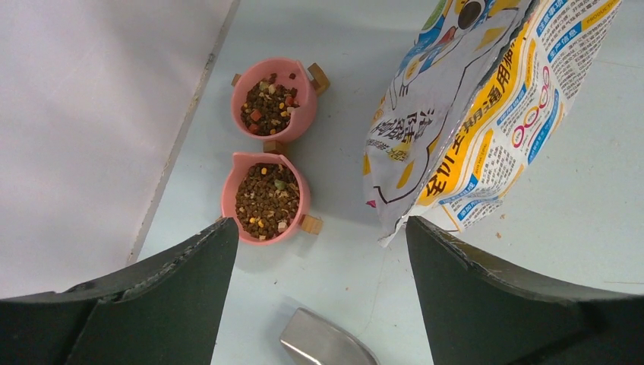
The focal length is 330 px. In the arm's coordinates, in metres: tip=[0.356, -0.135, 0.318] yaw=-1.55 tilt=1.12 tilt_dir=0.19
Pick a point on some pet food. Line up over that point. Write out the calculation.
Pet food: pixel (266, 199)
Where the gripper would land: (398, 245)
Offset right in the image ≈ -0.177 m
Offset up in the image ≈ 0.065 m
Image right, in the arm's axes = (cos(yaw), sin(yaw)) = (cos(-1.55), sin(-1.55)) = (0.021, -1.000)
Image up, in the arm's axes = (-sin(yaw), cos(yaw)) = (1.000, 0.021)
Move = offset right * image right + offset up * image up = -0.177 * (0.021, -1.000) + 0.065 * (1.000, 0.021) = (0.061, 0.178) m
Target = tip + move = (0.356, -0.135) + (0.061, 0.178) = (0.417, 0.043) m
Distance to move = sqrt(0.061^2 + 0.178^2) = 0.188 m
Already lined up (within 0.02 m)? 0.188 >= 0.02, so no
